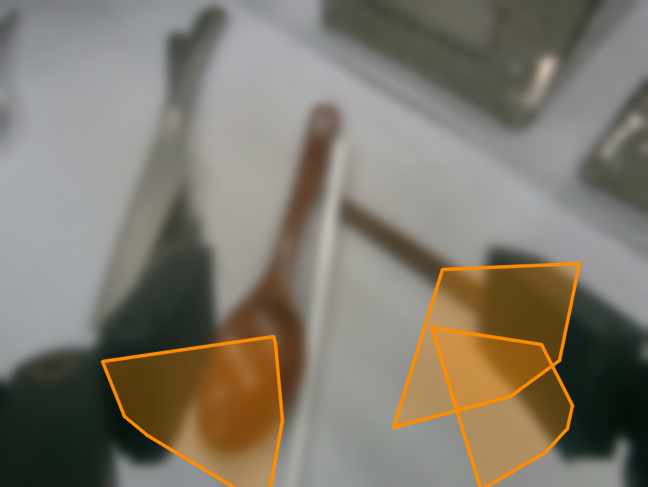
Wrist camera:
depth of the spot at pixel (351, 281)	20.6 cm
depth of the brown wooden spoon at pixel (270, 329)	17.7 cm
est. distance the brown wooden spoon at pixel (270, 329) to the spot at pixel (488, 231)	11.6 cm
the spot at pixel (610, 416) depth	7.1 cm
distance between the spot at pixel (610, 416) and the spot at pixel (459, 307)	12.9 cm
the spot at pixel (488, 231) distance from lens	21.7 cm
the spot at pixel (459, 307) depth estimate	19.9 cm
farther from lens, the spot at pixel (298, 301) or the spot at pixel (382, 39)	the spot at pixel (382, 39)
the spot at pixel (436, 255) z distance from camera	20.9 cm
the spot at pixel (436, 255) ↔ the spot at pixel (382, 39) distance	13.9 cm
